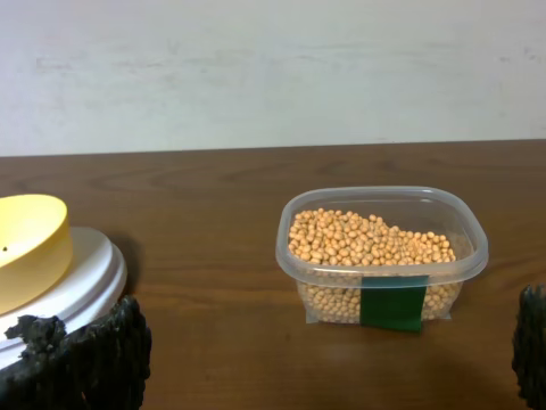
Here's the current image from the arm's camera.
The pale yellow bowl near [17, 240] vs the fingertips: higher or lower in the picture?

Higher.

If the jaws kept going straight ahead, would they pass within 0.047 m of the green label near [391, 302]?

Nope.

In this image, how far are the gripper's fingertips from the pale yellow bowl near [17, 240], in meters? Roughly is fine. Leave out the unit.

0.35

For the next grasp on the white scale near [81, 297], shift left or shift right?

left

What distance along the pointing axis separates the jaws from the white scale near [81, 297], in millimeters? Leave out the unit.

154

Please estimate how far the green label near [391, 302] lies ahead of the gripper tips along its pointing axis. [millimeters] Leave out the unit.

141

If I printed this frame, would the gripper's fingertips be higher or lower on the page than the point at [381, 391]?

Higher.

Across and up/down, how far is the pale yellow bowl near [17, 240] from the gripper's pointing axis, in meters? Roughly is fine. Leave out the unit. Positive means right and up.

-0.27, -0.09

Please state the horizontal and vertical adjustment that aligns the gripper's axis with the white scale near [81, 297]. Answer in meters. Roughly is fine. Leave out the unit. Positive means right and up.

-0.19, -0.11

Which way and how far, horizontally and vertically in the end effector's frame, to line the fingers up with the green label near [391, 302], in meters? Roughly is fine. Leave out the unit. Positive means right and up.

0.05, -0.10

